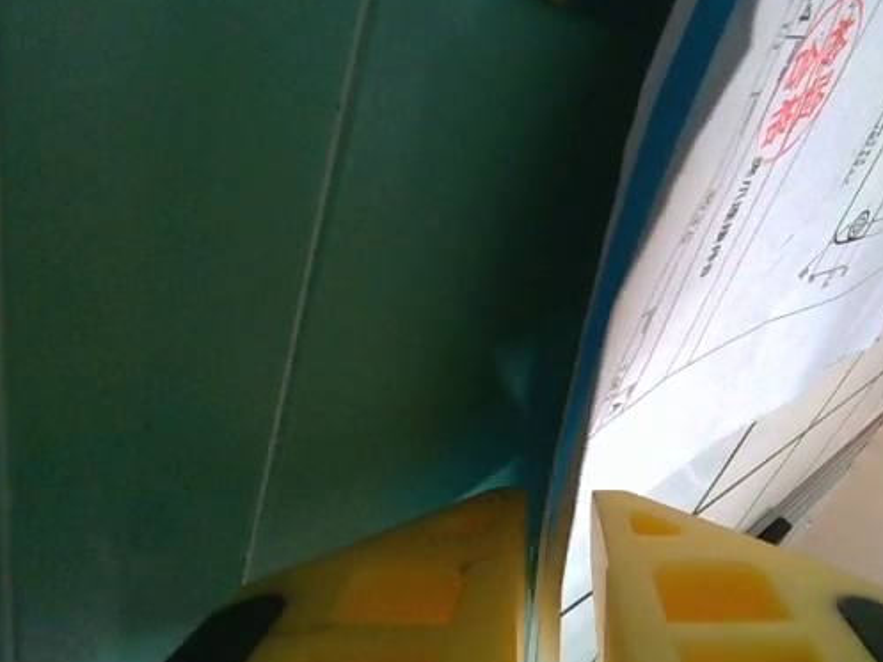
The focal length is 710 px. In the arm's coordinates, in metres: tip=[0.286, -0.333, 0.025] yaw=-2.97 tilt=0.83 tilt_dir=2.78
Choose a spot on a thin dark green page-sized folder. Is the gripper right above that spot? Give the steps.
Thin dark green page-sized folder: pixel (199, 192)
Going straight down, the gripper lands at: (497, 457)
Gap right in the picture ≈ -0.020 m
Gap up in the picture ≈ 0.062 m
Picture right, in the arm's axes = (cos(yaw), sin(yaw)) = (cos(-2.97), sin(-2.97)) = (-0.985, -0.171)
Picture up, in the arm's axes = (-sin(yaw), cos(yaw)) = (0.171, -0.985)
Move = gap right × picture right + gap up × picture up = -0.020 × (-0.985, -0.171) + 0.062 × (0.171, -0.985) = (0.030, -0.058) m
Target = tip + move = (0.286, -0.333) + (0.030, -0.058) = (0.316, -0.391) m
Length of the move = √(0.030² + (-0.058)²) = 0.065 m
Lined up (within 0.02 m)? 0.065 ≥ 0.02, so no
